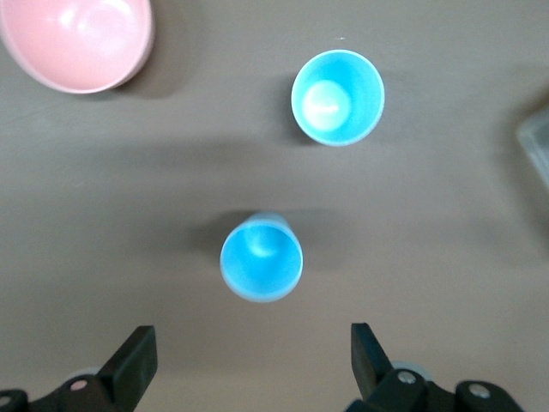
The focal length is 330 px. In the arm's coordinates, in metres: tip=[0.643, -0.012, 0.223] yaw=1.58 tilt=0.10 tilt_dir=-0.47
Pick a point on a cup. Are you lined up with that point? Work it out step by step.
Cup: pixel (262, 253)
Where the gripper would land: (274, 218)
Gap right in the picture ≈ -0.015 m
Gap up in the picture ≈ -0.043 m
Picture right, in the arm's axes = (cos(yaw), sin(yaw)) = (cos(1.58), sin(1.58)) = (-0.009, 1.000)
Picture up, in the arm's axes = (-sin(yaw), cos(yaw)) = (-1.000, -0.009)
Move = gap right × picture right + gap up × picture up = -0.015 × (-0.009, 1.000) + (-0.043) × (-1.000, -0.009) = (0.043, -0.015) m
New position = tip + move = (0.643, -0.012) + (0.043, -0.015) = (0.686, -0.027) m
Distance to move = √(0.043² + (-0.015)²) = 0.046 m
Lined up (within 0.02 m)? 0.046 ≥ 0.02, so no
